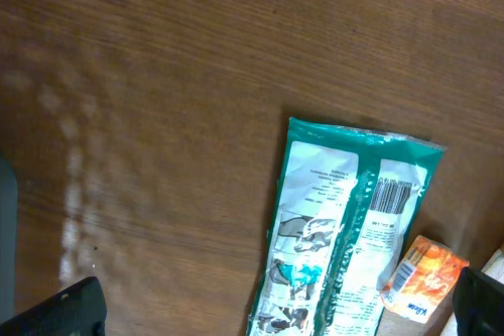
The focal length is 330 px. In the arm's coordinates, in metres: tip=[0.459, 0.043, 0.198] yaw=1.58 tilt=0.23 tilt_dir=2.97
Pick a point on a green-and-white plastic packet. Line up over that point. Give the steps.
Green-and-white plastic packet: at (357, 173)
Going straight down, the gripper lands at: (261, 165)
Error right in the picture ~ 0.082 m
Error up in the picture ~ -0.003 m
Picture right, in the arm's axes = (cos(yaw), sin(yaw)) = (cos(1.58), sin(1.58)) = (-0.009, 1.000)
Picture up, in the arm's axes = (-sin(yaw), cos(yaw)) = (-1.000, -0.009)
Move = error right * picture right + error up * picture up = 0.082 * (-0.009, 1.000) + (-0.003) * (-1.000, -0.009) = (0.002, 0.082) m
New position = tip + move = (0.459, 0.043) + (0.002, 0.082) = (0.461, 0.125) m
Length of the move = sqrt(0.002**2 + 0.082**2) = 0.082 m
Lined up before moving (within 0.02 m)? 0.082 >= 0.02, so no
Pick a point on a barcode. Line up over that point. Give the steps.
Barcode: at (393, 191)
Going straight down, the gripper lands at: (261, 165)
Error right in the picture ~ 0.117 m
Error up in the picture ~ -0.020 m
Picture right, in the arm's axes = (cos(yaw), sin(yaw)) = (cos(1.58), sin(1.58)) = (-0.009, 1.000)
Picture up, in the arm's axes = (-sin(yaw), cos(yaw)) = (-1.000, -0.009)
Move = error right * picture right + error up * picture up = 0.117 * (-0.009, 1.000) + (-0.020) * (-1.000, -0.009) = (0.019, 0.117) m
New position = tip + move = (0.459, 0.043) + (0.019, 0.117) = (0.478, 0.160) m
Length of the move = sqrt(0.019**2 + 0.117**2) = 0.119 m
Lined up before moving (within 0.02 m)? 0.119 >= 0.02, so no
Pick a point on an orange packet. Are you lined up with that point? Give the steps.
Orange packet: at (424, 277)
Going straight down, the gripper lands at: (261, 165)
Error right in the picture ~ 0.149 m
Error up in the picture ~ -0.098 m
Picture right, in the arm's axes = (cos(yaw), sin(yaw)) = (cos(1.58), sin(1.58)) = (-0.009, 1.000)
Picture up, in the arm's axes = (-sin(yaw), cos(yaw)) = (-1.000, -0.009)
Move = error right * picture right + error up * picture up = 0.149 * (-0.009, 1.000) + (-0.098) * (-1.000, -0.009) = (0.097, 0.150) m
New position = tip + move = (0.459, 0.043) + (0.097, 0.150) = (0.556, 0.193) m
Length of the move = sqrt(0.097**2 + 0.150**2) = 0.179 m
Lined up (within 0.02 m)? 0.179 >= 0.02, so no
